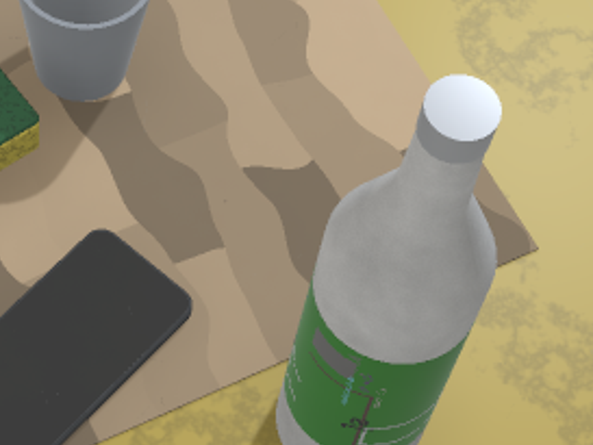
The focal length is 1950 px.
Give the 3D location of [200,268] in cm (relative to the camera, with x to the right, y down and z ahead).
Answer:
(-5.1, 2.4, 104.9)

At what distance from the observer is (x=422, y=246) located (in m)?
0.811

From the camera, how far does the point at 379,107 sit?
1112mm

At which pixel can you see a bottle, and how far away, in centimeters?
(394,298), 82.9 centimeters

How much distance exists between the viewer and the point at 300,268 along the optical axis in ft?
3.464

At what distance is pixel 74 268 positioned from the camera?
1.030 meters

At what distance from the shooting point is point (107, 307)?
40.21 inches

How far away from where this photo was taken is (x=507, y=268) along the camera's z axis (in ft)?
3.521

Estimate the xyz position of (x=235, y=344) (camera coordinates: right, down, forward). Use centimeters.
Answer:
(-3.2, 6.4, 102.9)

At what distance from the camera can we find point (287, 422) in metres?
0.983

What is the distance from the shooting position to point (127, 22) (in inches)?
40.23
